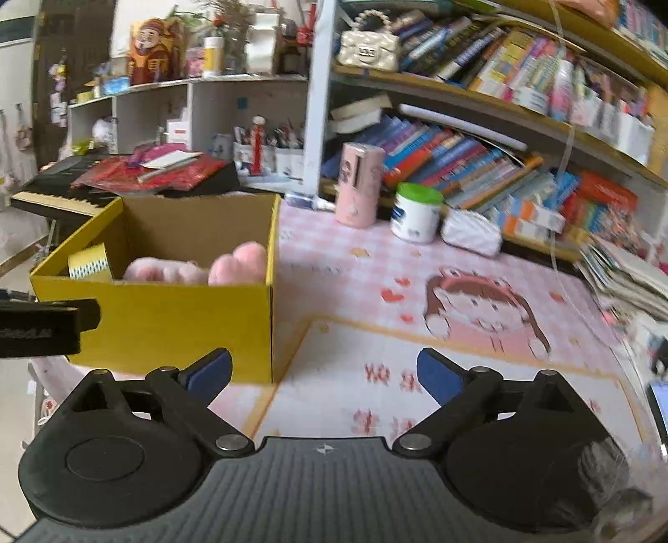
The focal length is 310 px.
the surface at column 563, row 276 depth value (centimeters): 56.0
closest to lens, the surface at column 307, row 78 or the surface at column 147, row 369: surface at column 147, row 369
distance from camera to the surface at column 397, row 411 (centimeters): 27.1
the surface at column 362, row 128 camera depth (centimeters): 68.1
the surface at column 322, row 173 distance from viewpoint (centimeters): 75.0
the surface at column 182, row 26 camera range (centimeters): 68.9
